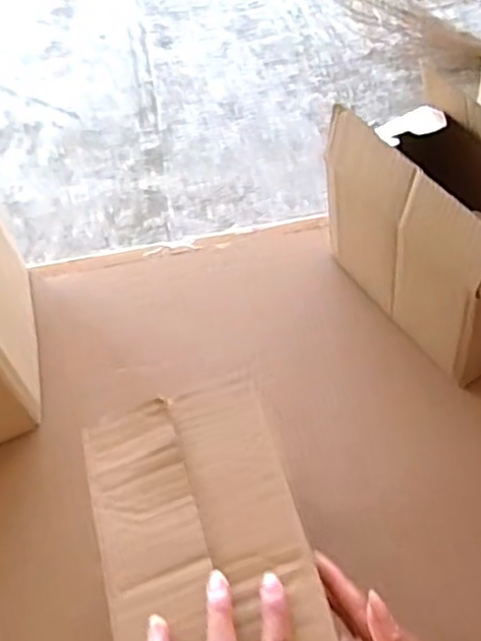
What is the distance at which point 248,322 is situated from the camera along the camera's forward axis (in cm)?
78.2

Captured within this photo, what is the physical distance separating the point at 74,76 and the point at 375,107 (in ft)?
3.326

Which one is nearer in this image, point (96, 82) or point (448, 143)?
point (448, 143)

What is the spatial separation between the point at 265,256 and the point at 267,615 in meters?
0.467

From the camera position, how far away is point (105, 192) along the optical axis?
204.4cm

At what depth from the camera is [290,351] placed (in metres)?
0.757

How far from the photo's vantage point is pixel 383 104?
7.401 ft

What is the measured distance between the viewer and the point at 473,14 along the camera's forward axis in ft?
8.241

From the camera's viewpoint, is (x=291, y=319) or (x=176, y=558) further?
(x=291, y=319)

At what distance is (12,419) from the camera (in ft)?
2.319

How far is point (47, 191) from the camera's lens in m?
2.065

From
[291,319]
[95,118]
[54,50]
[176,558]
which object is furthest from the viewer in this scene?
[54,50]

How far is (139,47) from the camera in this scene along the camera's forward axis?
2457 millimetres

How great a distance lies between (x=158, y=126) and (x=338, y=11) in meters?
0.807

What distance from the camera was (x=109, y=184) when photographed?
6.785 ft

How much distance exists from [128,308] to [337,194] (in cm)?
26.6

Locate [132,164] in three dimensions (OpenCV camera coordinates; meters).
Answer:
(-0.313, -0.479, 2.125)

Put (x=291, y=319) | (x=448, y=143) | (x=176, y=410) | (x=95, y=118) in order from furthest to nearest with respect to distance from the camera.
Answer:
1. (x=95, y=118)
2. (x=291, y=319)
3. (x=448, y=143)
4. (x=176, y=410)

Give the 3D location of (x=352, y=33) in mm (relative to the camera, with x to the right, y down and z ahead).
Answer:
(400, -1029, 2374)

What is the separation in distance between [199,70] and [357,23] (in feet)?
1.906

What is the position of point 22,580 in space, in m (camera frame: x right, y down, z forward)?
(-0.189, 0.229, 0.680)

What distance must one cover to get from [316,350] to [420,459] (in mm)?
157

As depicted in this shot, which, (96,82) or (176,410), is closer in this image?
(176,410)
